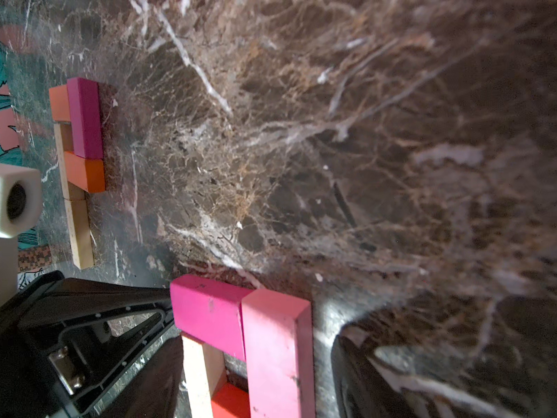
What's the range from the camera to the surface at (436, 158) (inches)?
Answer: 2.9 inches.
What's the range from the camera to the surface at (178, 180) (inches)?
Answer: 5.7 inches.
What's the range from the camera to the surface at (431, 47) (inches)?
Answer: 2.8 inches.
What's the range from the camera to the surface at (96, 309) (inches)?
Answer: 4.8 inches.
